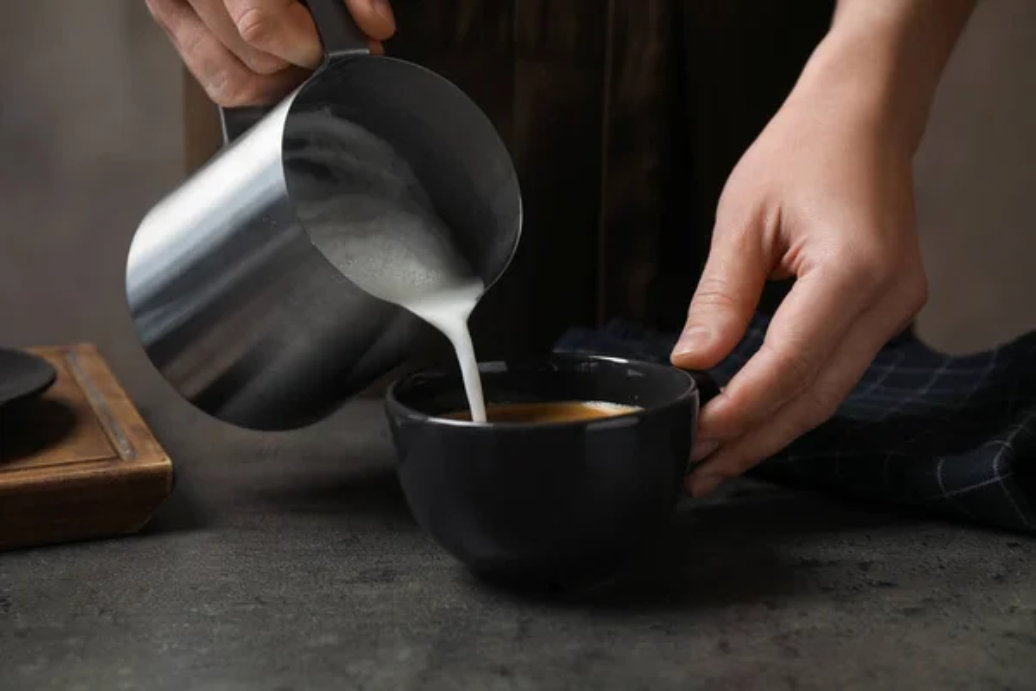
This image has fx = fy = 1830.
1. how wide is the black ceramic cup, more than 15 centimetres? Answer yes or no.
No.
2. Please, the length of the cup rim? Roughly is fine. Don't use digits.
Ten centimetres.
